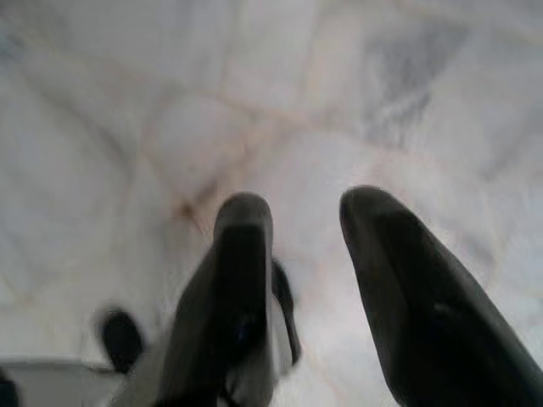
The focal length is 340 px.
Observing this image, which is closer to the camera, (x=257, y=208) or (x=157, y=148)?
(x=257, y=208)

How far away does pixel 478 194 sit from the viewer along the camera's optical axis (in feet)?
1.949

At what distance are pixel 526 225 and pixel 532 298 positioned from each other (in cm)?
12.6

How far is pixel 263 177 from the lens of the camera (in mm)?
624

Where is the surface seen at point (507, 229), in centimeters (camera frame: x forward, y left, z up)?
(59.1, -40.9, -4.9)

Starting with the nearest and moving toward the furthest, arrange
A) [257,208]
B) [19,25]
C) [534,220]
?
[257,208], [534,220], [19,25]

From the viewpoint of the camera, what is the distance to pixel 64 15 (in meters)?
0.826

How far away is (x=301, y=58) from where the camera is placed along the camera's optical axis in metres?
0.622

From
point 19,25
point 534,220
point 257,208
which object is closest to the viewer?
point 257,208

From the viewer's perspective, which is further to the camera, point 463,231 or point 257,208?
point 463,231

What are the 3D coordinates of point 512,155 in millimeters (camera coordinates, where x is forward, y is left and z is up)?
(590, -418, 79)

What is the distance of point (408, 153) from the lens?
1.980 feet

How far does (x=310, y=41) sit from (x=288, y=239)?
36.3cm

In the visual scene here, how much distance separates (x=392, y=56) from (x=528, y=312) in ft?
1.655

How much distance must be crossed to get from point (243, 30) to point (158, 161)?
29.3 cm

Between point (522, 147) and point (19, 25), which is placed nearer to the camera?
point (522, 147)

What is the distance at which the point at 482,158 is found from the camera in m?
0.594

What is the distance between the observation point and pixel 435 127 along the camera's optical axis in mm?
600

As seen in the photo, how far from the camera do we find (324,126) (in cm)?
61.6

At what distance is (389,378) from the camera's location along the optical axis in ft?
0.256

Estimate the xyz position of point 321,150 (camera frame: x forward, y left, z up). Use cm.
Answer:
(61.6, -9.0, 9.1)

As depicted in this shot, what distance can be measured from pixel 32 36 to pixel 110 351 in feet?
2.503

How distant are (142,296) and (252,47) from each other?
50.6cm
